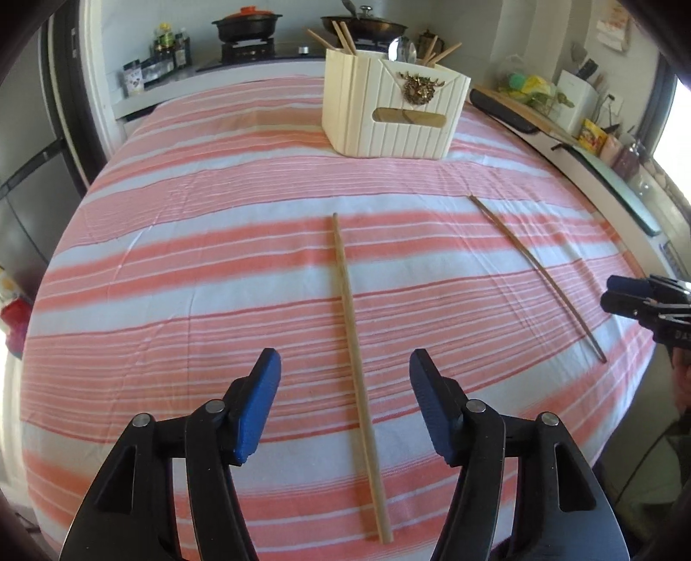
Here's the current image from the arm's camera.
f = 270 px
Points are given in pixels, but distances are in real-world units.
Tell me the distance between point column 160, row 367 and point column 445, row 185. 32 centimeters.
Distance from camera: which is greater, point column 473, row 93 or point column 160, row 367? Point column 473, row 93.
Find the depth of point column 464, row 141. 37 centimeters.
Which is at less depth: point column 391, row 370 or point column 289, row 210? Point column 391, row 370.
